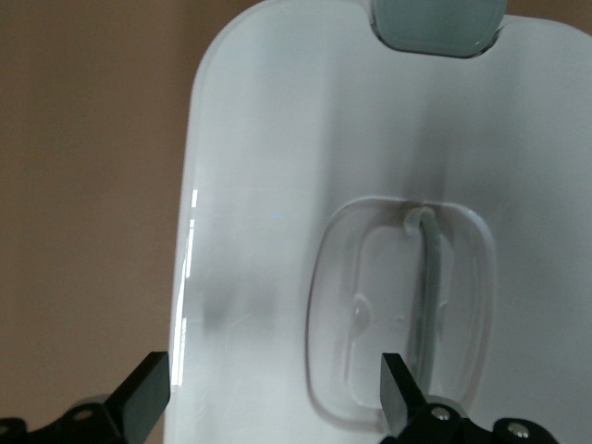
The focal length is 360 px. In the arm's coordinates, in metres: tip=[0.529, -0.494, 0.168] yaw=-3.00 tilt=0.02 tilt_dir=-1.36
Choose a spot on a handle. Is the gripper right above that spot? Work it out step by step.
Handle: pixel (430, 287)
Where the gripper would land: (279, 338)
Gap right in the picture ≈ 0.082 m
Gap up in the picture ≈ 0.025 m
Picture right, in the arm's axes = (cos(yaw), sin(yaw)) = (cos(-3.00), sin(-3.00)) = (-0.990, -0.141)
Picture up, in the arm's axes = (-sin(yaw), cos(yaw)) = (0.141, -0.990)
Move = gap right · picture right + gap up · picture up = 0.082 · (-0.990, -0.141) + 0.025 · (0.141, -0.990) = (-0.078, -0.036) m
Goal = tip + move = (0.529, -0.494) + (-0.078, -0.036) = (0.451, -0.530) m
Length of the move = √((-0.078)² + (-0.036)²) = 0.086 m
Lined up (within 0.02 m)? 0.086 ≥ 0.02, so no
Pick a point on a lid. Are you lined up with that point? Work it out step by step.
Lid: pixel (277, 167)
Where the gripper would land: (279, 338)
Gap right in the picture ≈ 0.000 m
Gap up in the picture ≈ 0.091 m
Picture right, in the arm's axes = (cos(yaw), sin(yaw)) = (cos(-3.00), sin(-3.00)) = (-0.990, -0.141)
Picture up, in the arm's axes = (-sin(yaw), cos(yaw)) = (0.141, -0.990)
Move = gap right · picture right + gap up · picture up = 0.000 · (-0.990, -0.141) + 0.091 · (0.141, -0.990) = (0.013, -0.090) m
Goal = tip + move = (0.529, -0.494) + (0.013, -0.090) = (0.542, -0.584) m
Length of the move = √(0.013² + (-0.090)²) = 0.091 m
Lined up (within 0.02 m)? 0.091 ≥ 0.02, so no
